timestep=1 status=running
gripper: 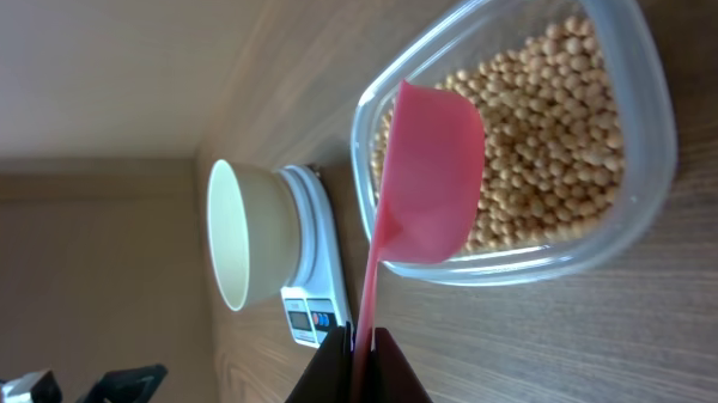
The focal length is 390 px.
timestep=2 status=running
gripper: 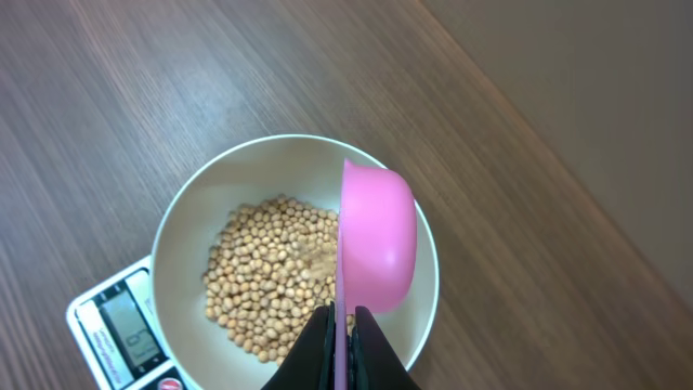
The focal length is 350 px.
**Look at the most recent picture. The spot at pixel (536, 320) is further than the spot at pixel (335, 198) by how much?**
~5.9 centimeters

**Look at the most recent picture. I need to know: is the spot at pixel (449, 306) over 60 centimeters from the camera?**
No

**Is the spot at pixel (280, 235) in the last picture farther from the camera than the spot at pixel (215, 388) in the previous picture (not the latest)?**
No

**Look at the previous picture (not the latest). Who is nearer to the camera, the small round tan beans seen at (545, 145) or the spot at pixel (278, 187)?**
The small round tan beans seen at (545, 145)

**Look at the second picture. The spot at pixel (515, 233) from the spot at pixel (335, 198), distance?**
~20.9 centimeters

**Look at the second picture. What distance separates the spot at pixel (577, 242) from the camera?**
~37.5 centimeters

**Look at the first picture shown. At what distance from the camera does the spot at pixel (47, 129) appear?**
~82.5 centimeters

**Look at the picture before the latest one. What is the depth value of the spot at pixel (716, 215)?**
~15.4 centimeters

